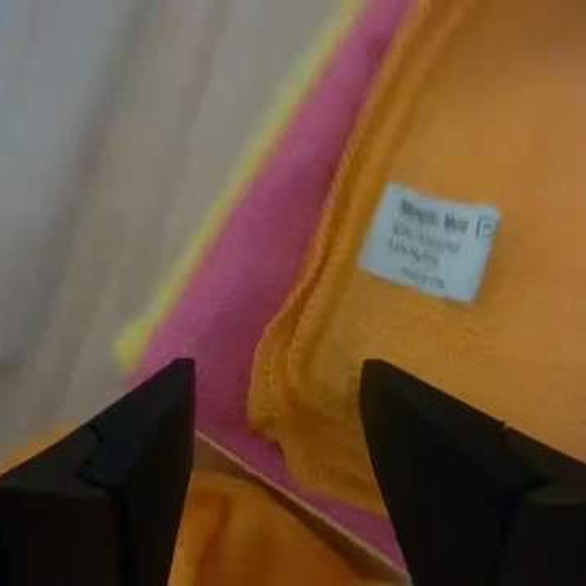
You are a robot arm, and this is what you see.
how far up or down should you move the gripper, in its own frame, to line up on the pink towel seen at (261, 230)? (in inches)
1.0 up

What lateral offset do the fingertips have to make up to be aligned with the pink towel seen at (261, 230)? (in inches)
0.2 to the left

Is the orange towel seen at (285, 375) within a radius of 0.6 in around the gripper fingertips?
No

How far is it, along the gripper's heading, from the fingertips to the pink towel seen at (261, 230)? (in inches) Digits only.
1.6

